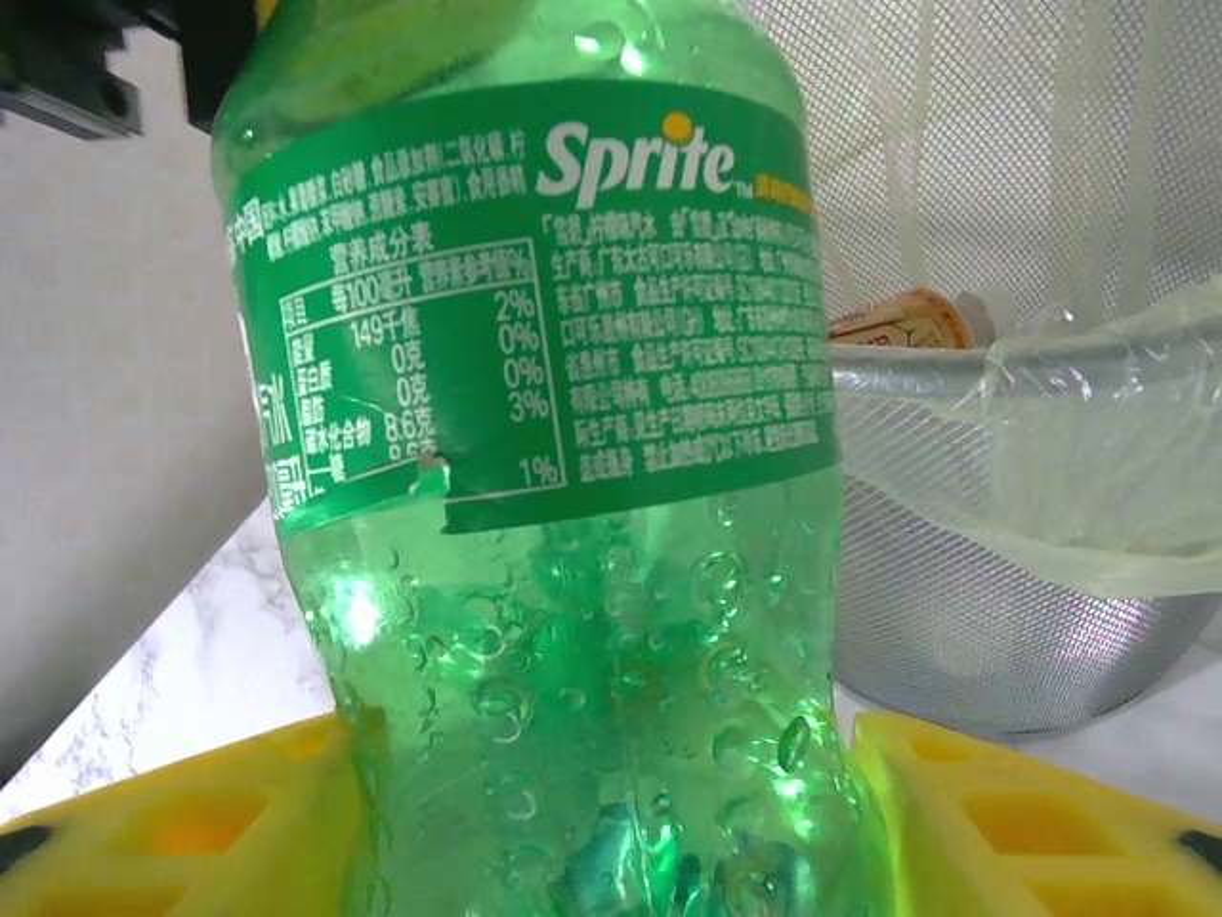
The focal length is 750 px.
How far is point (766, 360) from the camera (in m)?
0.076
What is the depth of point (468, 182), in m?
0.065
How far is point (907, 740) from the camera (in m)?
0.082
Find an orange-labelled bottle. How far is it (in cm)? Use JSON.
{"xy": [907, 316], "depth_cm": 37.6}
